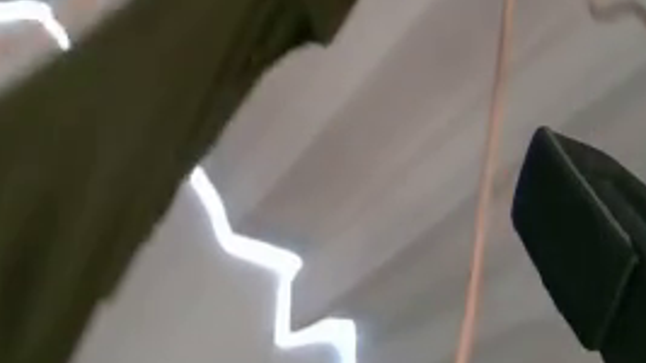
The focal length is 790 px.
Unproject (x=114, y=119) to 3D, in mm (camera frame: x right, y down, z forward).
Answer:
(-104, -31, 383)

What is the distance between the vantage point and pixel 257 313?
1.334 m

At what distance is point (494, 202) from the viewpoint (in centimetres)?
106.0

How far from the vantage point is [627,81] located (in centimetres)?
89.6

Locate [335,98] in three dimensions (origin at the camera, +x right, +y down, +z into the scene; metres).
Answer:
(0.012, -0.117, 1.119)

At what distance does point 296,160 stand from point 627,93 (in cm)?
48.0

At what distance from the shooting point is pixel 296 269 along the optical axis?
53.44 inches

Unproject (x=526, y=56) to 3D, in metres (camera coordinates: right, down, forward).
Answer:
(0.223, -0.142, 0.946)

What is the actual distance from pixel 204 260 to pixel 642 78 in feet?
2.397

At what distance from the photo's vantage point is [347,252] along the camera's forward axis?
1.220 m

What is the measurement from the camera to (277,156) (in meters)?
1.241

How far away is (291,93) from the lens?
116.5 centimetres

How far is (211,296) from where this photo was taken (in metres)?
1.304

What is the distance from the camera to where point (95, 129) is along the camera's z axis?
38.2 cm

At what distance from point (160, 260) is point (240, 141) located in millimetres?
239
